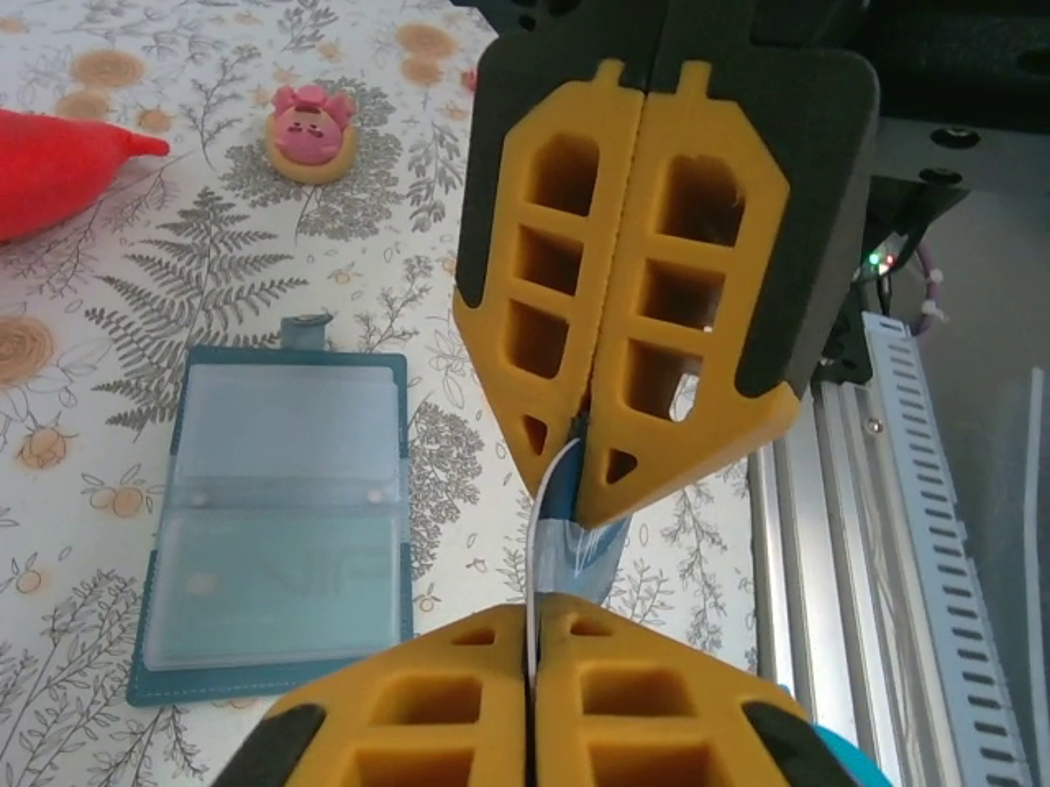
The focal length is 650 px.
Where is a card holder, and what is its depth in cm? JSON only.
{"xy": [279, 525], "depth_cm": 27.4}
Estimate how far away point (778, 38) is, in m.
0.071
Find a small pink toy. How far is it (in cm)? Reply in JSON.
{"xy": [312, 131], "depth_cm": 36.6}
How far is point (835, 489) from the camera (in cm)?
36.0
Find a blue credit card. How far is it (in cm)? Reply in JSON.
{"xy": [571, 533], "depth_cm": 10.2}
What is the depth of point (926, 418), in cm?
40.5
